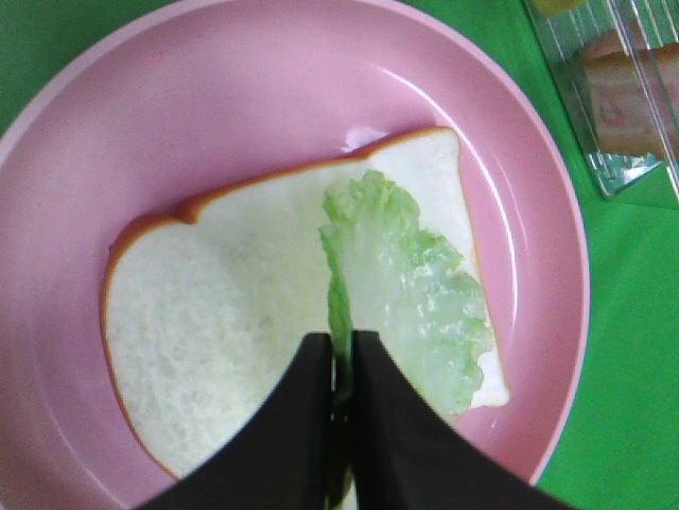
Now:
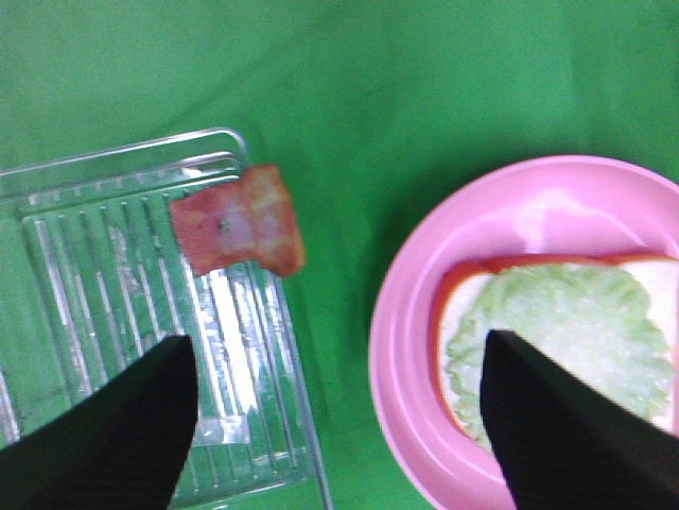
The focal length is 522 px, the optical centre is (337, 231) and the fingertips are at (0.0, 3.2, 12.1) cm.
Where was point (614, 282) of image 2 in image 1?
[373, 192]
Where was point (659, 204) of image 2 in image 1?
[405, 53]
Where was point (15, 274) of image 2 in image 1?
out of view
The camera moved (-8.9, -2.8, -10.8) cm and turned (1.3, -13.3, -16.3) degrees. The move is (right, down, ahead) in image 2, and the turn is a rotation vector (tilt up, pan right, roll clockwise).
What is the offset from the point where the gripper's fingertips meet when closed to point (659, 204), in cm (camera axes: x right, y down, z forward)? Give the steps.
Match in image 1: (405, 53)
Lens distortion: small
Without the rotation = (405, 53) rotated by (-1.3, 13.3, 16.3) degrees = (582, 100)
Shift in y = 100 - 204 = -104 px
Pixels from centre = 100 - 231 = -131 px
Depth = (focal length * move down - pixels from centre * move ahead) / shift = (522 * (-2.8) - (-131) * (-10.8)) / (-104) = (-1461.6 - 1414.8) / (-104) = -2876.4 / (-104) = 27.7 cm
Right of the camera: about 16.9 cm
Down from the camera: about -1.4 cm
From the fingertips = (right, down, depth) - fingertips = (16.9, -1.4, 27.7) - (0.0, 3.2, 12.1) = (16.9, -4.6, 15.6) cm
Is that point where the fingertips would close? no
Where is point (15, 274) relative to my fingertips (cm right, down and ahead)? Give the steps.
Match in image 1: out of view, so can't triangulate
Depth by eye: about 27.6 cm
Right of the camera: about -16.8 cm
Down from the camera: about 2.2 cm
From the fingertips = (right, down, depth) - fingertips = (-16.8, 2.2, 27.6) - (0.0, 3.2, 12.1) = (-16.8, -1.0, 15.5) cm
Is that point where the fingertips would close? no
